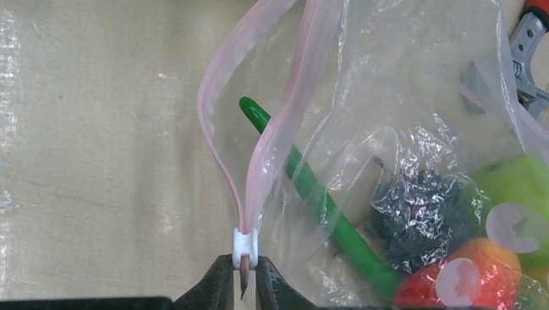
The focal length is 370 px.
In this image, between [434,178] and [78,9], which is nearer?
[78,9]

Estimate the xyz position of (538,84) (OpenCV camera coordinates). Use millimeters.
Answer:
(245, -66, 358)

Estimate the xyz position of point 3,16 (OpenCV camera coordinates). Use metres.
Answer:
(-0.161, -0.083, 0.209)

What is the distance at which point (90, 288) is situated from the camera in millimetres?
199

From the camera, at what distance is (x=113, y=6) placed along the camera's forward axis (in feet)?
0.766

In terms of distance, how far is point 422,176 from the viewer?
253mm

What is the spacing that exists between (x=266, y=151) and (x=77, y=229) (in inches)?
5.00

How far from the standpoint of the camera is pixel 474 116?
0.285 m

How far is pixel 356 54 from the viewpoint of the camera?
0.279 metres

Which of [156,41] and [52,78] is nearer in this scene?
[52,78]

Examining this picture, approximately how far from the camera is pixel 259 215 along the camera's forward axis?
0.480ft

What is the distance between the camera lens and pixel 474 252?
0.204 meters

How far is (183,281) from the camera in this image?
21.7 cm

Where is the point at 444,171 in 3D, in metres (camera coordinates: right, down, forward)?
(0.115, 0.012, 0.255)

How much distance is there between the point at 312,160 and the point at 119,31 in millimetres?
151

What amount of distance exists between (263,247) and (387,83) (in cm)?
15.6

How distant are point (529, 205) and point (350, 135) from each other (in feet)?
0.374

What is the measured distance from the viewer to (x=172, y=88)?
9.33 inches

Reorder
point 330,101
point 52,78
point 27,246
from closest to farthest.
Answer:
1. point 27,246
2. point 52,78
3. point 330,101

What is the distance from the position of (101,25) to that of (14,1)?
1.99 inches

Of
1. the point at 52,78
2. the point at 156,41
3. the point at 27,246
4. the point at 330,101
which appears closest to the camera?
the point at 27,246

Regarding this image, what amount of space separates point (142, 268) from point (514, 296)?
210 mm

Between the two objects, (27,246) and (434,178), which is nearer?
(27,246)
